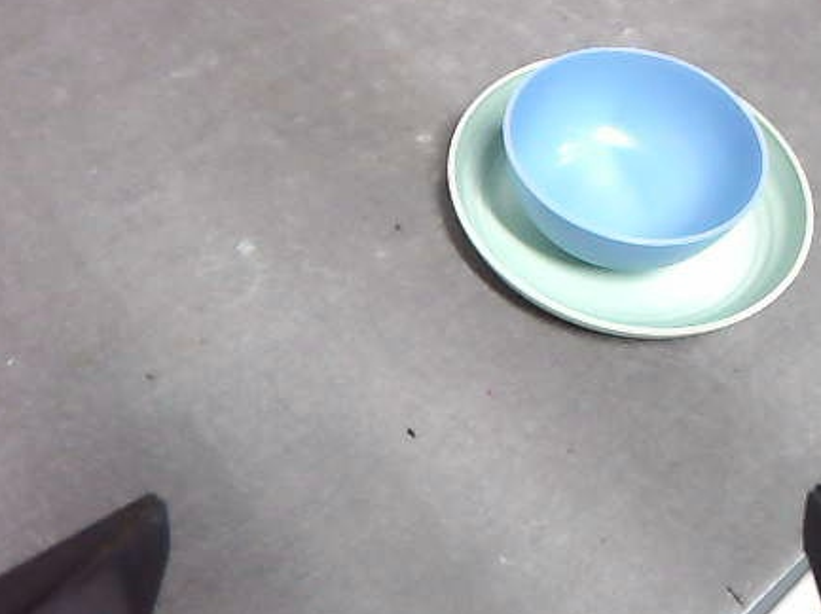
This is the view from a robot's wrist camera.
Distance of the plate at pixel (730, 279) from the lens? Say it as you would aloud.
Four hundred sixty-nine millimetres.
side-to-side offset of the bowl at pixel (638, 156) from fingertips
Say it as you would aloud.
Eighty-four millimetres to the right.
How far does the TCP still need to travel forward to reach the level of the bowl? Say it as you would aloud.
Three hundred eighty-nine millimetres.
